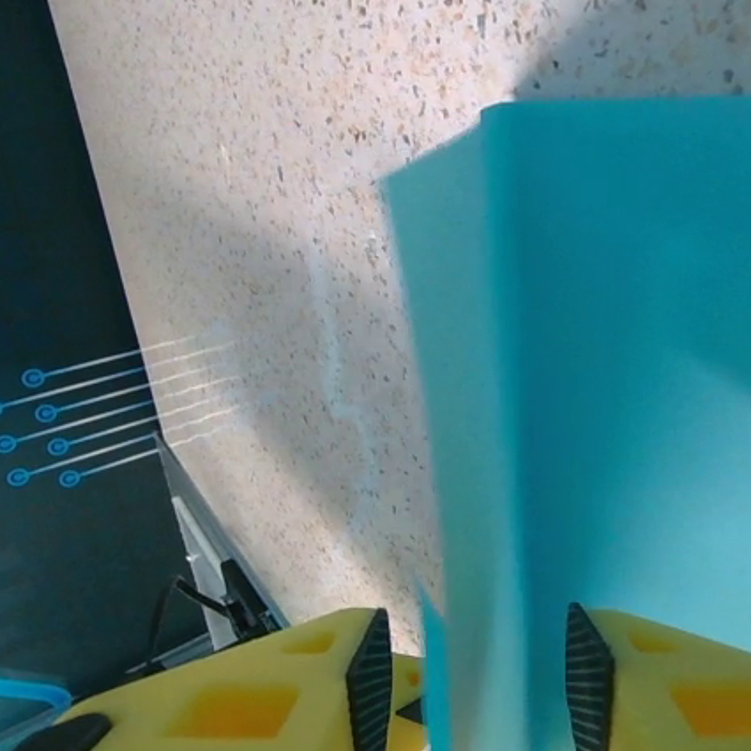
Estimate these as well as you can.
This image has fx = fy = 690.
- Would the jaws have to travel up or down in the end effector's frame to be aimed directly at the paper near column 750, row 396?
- You'd move up.
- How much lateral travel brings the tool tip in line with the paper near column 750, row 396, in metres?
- 0.044 m right.
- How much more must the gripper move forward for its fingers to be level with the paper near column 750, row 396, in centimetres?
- 3.1 cm or so.
